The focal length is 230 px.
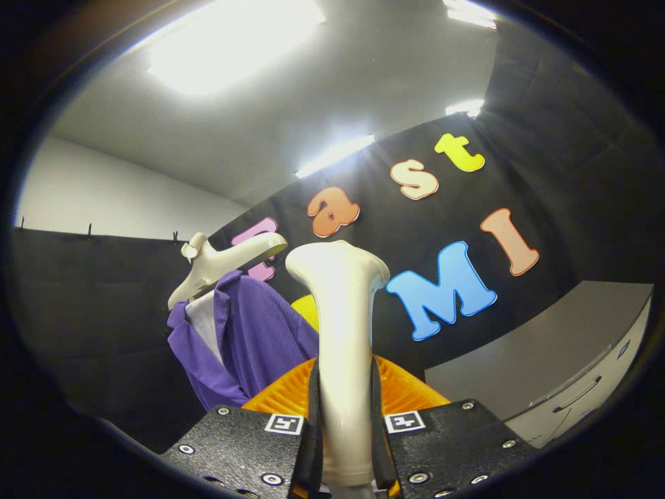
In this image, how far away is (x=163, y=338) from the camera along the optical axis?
28.45 inches

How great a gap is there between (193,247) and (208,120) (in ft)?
6.581

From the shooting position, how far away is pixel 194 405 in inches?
23.16

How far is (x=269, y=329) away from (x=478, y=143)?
1.219 m

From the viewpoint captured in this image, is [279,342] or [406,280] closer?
[279,342]

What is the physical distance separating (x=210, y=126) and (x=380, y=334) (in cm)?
238.5

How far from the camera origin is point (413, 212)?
89.9cm

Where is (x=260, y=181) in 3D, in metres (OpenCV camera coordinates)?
(-0.980, -1.050, 2.846)

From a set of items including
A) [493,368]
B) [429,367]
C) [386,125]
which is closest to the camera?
[493,368]

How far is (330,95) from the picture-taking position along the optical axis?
183.5 cm

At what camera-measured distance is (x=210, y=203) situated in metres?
2.477

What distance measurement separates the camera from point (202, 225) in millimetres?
2138

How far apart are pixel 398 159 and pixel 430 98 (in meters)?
2.223

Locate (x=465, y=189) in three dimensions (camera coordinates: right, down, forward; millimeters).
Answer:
(570, -304, 830)

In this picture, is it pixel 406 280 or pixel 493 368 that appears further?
pixel 406 280

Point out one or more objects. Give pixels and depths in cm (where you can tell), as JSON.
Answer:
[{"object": "upright steamer", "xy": [340, 333]}, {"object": "purple garment", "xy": [252, 339], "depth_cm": 31.6}]

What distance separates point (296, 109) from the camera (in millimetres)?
1906

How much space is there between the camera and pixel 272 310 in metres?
0.332
